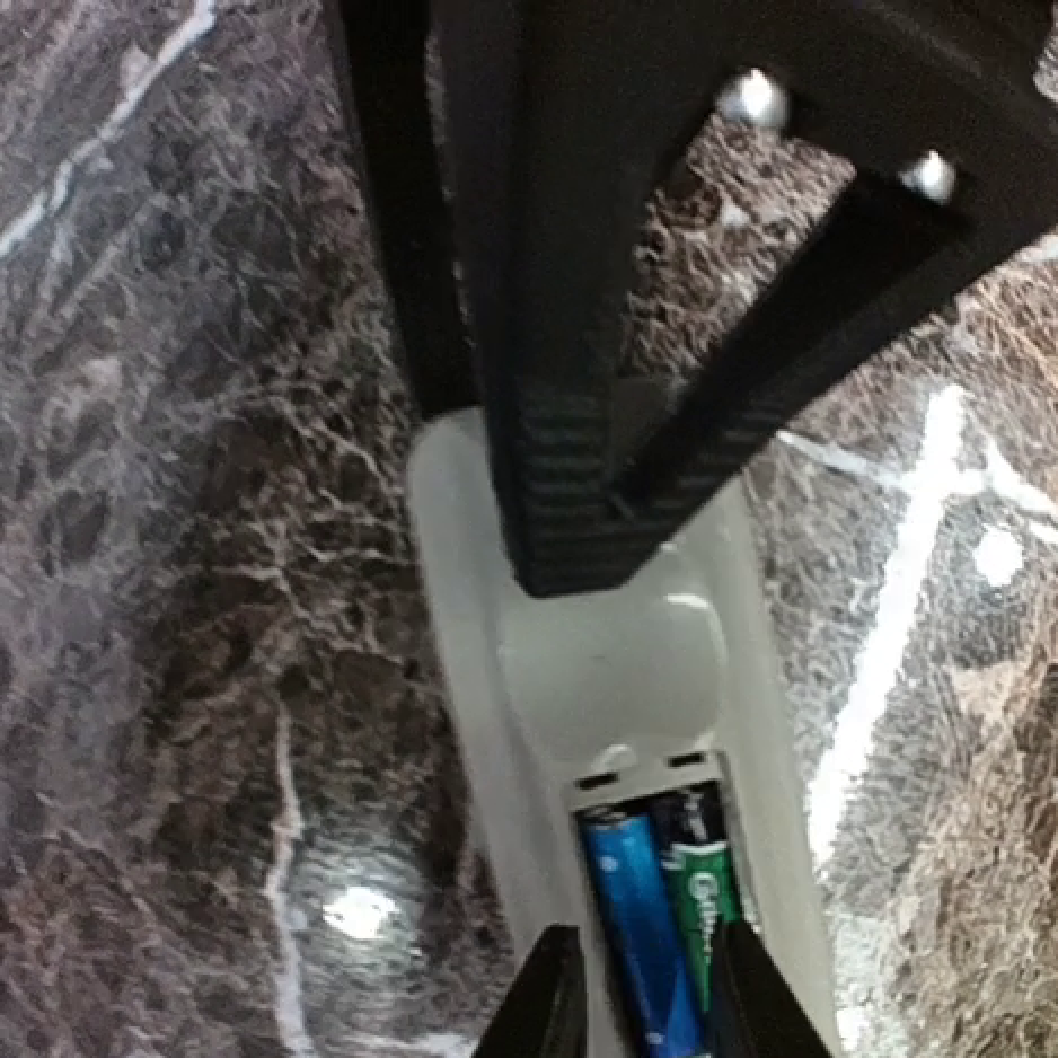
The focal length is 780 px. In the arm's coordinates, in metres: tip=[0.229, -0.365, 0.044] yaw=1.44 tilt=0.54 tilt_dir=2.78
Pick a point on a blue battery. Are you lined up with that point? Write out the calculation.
Blue battery: pixel (637, 914)
Where the gripper would land: (639, 928)
Offset right in the image ≈ 0.000 m
Offset up in the image ≈ 0.003 m
Image right, in the arm's axes = (cos(yaw), sin(yaw)) = (cos(1.44), sin(1.44)) = (0.130, 0.991)
Image up, in the arm's axes = (-sin(yaw), cos(yaw)) = (-0.991, 0.130)
Move = offset right × image right + offset up × image up = 0.000 × (0.130, 0.991) + 0.003 × (-0.991, 0.130) = (-0.003, 0.000) m
Target = tip + move = (0.229, -0.365) + (-0.003, 0.000) = (0.226, -0.365) m
Length of the move = √((-0.003)² + 0.000²) = 0.003 m
Lined up (within 0.02 m)? 0.003 < 0.02, so yes
